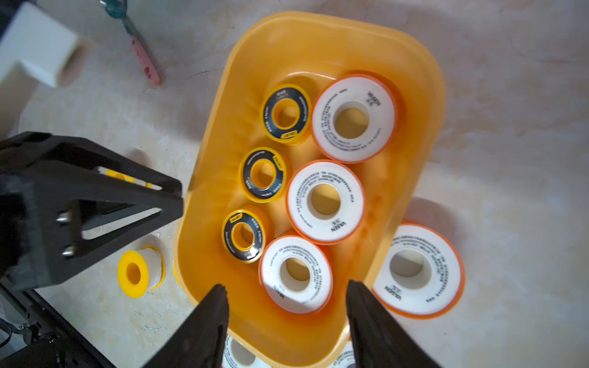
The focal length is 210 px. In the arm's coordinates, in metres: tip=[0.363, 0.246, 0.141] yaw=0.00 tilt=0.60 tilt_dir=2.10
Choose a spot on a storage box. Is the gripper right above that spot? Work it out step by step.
Storage box: pixel (303, 47)
Where the gripper would land: (324, 242)
Gap right in the image ≈ -0.017 m
Gap up in the image ≈ 0.165 m
Image right, in the arm's axes = (cos(yaw), sin(yaw)) = (cos(0.00), sin(0.00)) = (1.000, 0.000)
Image up, in the arm's axes = (-sin(yaw), cos(yaw)) = (0.000, 1.000)
Move = gap right × image right + gap up × image up = -0.017 × (1.000, 0.000) + 0.165 × (0.000, 1.000) = (-0.017, 0.165) m
Target = tip + move = (0.363, 0.246) + (-0.017, 0.165) = (0.346, 0.411) m
Distance to move = √((-0.017)² + 0.165²) = 0.166 m
Lined up (within 0.02 m)? 0.166 ≥ 0.02, so no
